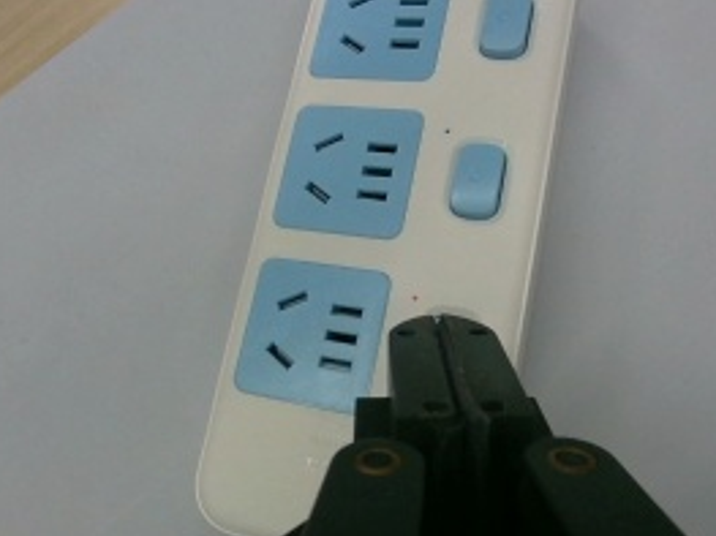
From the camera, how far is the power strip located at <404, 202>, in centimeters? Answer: 14.2 cm
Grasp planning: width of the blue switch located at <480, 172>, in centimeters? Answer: 1.1 cm
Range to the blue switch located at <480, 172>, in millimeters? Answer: 138 mm
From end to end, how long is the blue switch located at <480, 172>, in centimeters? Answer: 1.9 cm
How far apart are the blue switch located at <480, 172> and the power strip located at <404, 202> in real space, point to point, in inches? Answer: 0.8 in
